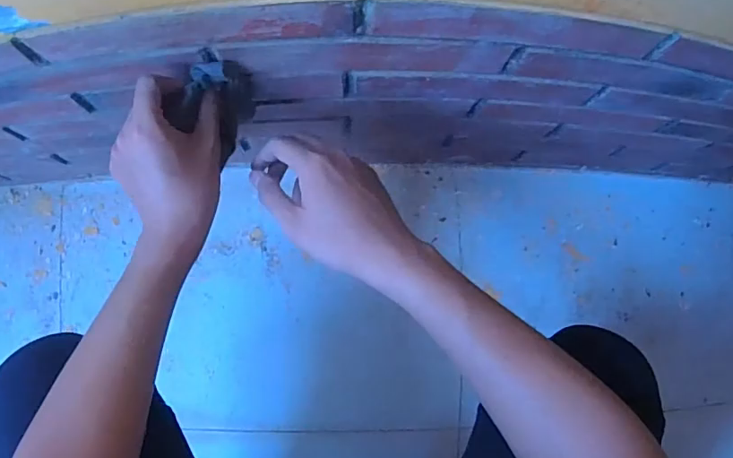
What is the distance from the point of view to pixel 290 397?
0.73m

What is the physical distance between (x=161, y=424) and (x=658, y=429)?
1.527 feet

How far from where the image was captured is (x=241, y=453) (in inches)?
28.69

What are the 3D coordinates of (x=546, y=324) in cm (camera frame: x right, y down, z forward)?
(27.1, 13.1, 77.9)

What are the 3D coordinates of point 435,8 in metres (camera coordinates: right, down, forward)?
(0.054, -0.153, 0.364)

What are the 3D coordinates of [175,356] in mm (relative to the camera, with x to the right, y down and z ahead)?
(-275, 184, 752)

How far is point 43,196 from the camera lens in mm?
758

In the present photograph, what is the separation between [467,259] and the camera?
79.3 cm

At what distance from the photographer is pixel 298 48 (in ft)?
1.41

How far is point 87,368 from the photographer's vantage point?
332 millimetres

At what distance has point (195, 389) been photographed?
0.74m

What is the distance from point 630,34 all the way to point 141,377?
1.499ft

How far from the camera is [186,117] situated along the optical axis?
1.379 feet

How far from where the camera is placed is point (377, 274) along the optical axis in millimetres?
399
